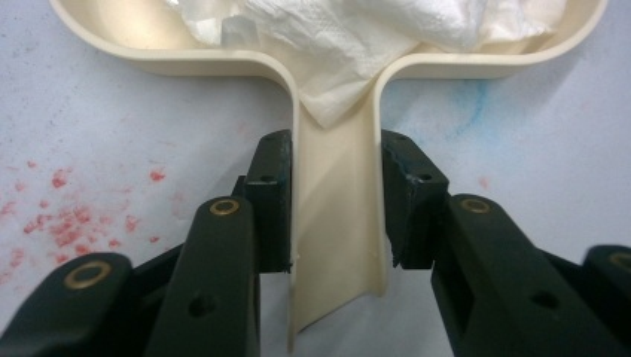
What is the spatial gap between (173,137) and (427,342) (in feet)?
0.36

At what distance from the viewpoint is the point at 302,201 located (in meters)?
0.10

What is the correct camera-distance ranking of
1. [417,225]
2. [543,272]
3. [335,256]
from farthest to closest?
[335,256] > [417,225] > [543,272]

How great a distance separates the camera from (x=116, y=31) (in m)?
0.10

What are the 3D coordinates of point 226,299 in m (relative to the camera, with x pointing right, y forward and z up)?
(-0.011, 0.042, -0.016)

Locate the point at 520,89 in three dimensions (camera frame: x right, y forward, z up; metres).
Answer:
(0.074, 0.115, 0.032)

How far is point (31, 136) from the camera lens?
0.11 metres

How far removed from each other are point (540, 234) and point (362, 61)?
0.284 feet

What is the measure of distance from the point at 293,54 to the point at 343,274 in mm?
63

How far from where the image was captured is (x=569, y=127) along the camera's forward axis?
11.4 centimetres

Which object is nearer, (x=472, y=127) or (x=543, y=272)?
(x=543, y=272)

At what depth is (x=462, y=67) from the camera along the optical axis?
0.09 metres

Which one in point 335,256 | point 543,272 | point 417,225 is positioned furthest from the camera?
point 335,256

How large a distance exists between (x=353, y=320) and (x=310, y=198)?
0.143 ft

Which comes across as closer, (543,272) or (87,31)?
(543,272)

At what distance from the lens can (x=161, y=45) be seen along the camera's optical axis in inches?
3.96

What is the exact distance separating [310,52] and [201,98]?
0.05 meters

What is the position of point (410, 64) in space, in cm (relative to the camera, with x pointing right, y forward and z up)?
(2.5, 8.5, 3.0)

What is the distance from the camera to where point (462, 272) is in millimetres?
60

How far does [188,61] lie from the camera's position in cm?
8.5

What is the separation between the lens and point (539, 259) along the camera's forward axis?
50mm

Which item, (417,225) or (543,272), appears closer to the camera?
(543,272)
